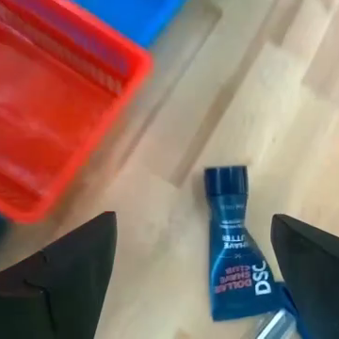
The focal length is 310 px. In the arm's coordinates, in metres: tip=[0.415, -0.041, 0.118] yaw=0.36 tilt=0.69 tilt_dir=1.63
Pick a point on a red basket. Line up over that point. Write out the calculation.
Red basket: pixel (6, 104)
Going straight down, the gripper lands at: (140, 248)
Error right in the picture ≈ -0.107 m
Error up in the picture ≈ 0.103 m
Picture right, in the arm's axes = (cos(yaw), sin(yaw)) = (cos(0.36), sin(0.36)) = (0.936, 0.352)
Picture up, in the arm's axes = (-sin(yaw), cos(yaw)) = (-0.352, 0.936)
Move = error right * picture right + error up * picture up = -0.107 * (0.936, 0.352) + 0.103 * (-0.352, 0.936) = (-0.136, 0.059) m
Goal = tip + move = (0.415, -0.041) + (-0.136, 0.059) = (0.279, 0.018) m
Distance to move = sqrt((-0.136)^2 + 0.059^2) = 0.148 m
Already lined up (within 0.02 m)? 0.148 >= 0.02, so no
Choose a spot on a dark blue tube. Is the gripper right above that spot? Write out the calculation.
Dark blue tube: pixel (233, 239)
Going straight down, the gripper lands at: (140, 248)
Error right in the picture ≈ 0.060 m
Error up in the picture ≈ 0.005 m
Picture right, in the arm's axes = (cos(yaw), sin(yaw)) = (cos(0.36), sin(0.36)) = (0.936, 0.352)
Picture up, in the arm's axes = (-sin(yaw), cos(yaw)) = (-0.352, 0.936)
Move = error right * picture right + error up * picture up = 0.060 * (0.936, 0.352) + 0.005 * (-0.352, 0.936) = (0.054, 0.026) m
Goal = tip + move = (0.415, -0.041) + (0.054, 0.026) = (0.469, -0.015) m
Distance to move = sqrt(0.054^2 + 0.026^2) = 0.060 m
Lined up (within 0.02 m)? 0.060 >= 0.02, so no
